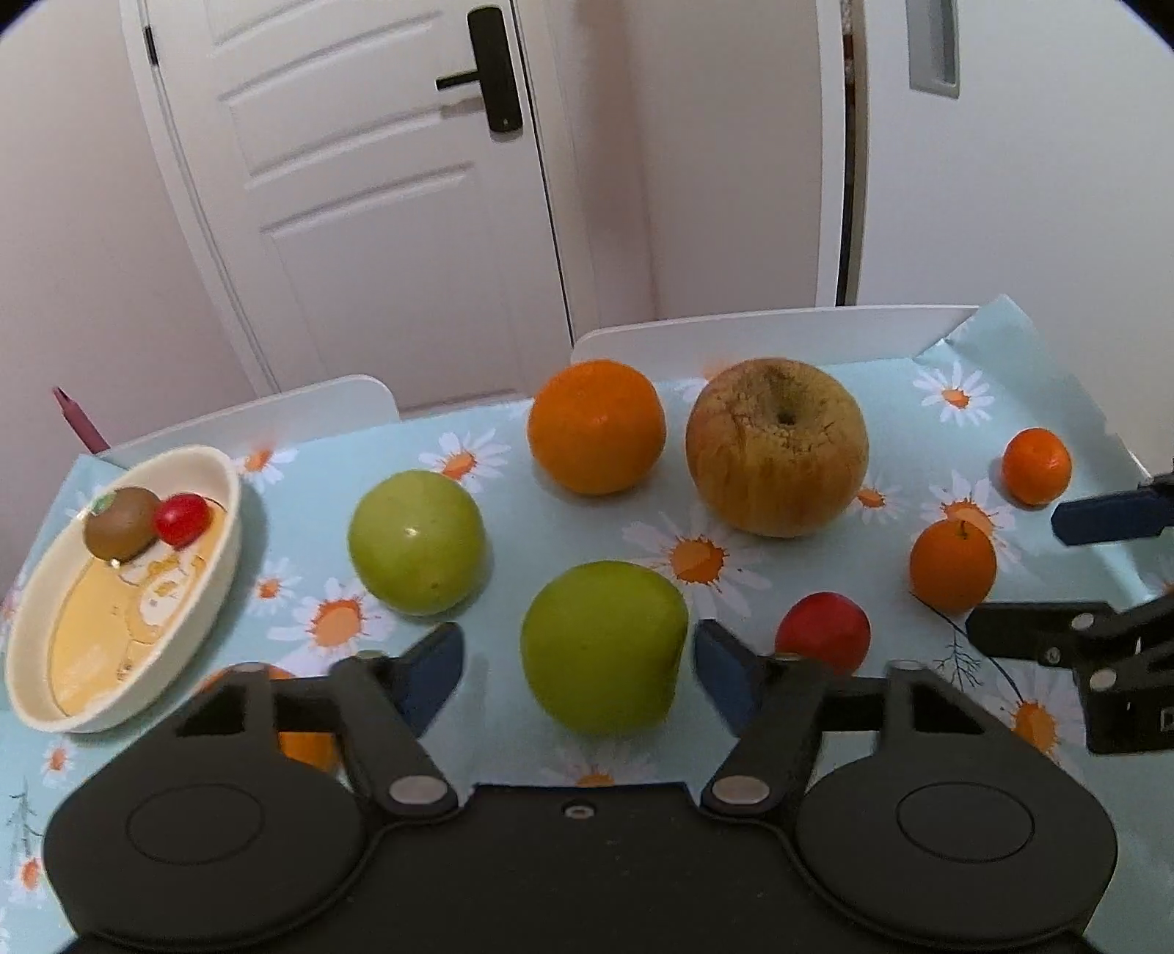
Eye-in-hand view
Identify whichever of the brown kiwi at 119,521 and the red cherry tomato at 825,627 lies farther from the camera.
The brown kiwi.

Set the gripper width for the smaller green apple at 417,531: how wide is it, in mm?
52 millimetres.

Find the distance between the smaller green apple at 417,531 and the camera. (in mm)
188 millimetres.

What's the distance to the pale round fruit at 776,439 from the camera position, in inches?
7.1 inches.

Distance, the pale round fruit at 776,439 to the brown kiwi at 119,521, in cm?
34.8 centimetres.

